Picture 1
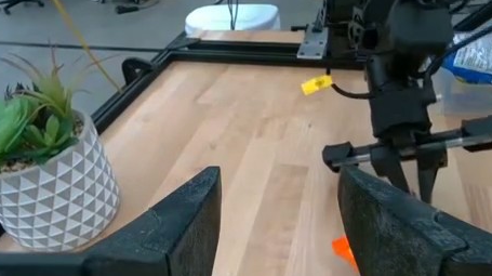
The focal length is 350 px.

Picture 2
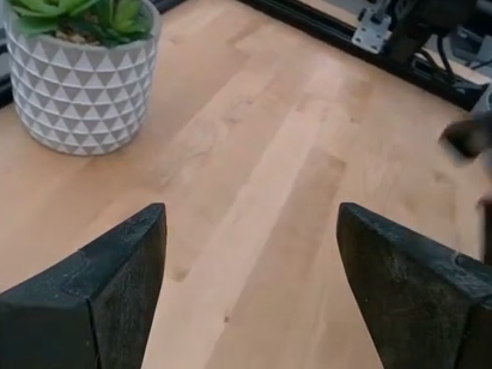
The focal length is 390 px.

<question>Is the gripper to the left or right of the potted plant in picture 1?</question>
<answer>Right</answer>
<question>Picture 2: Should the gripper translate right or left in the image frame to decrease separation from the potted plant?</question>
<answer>Left</answer>
